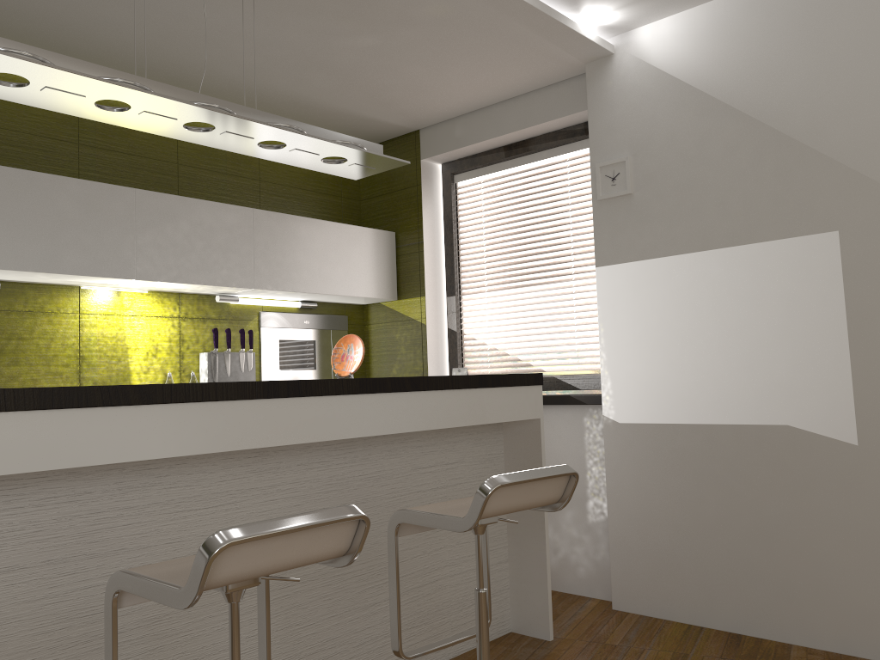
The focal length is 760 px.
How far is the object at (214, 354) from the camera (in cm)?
400.5
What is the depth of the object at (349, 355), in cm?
315.5
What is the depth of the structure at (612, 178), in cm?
366.8
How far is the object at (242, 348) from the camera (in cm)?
413.3
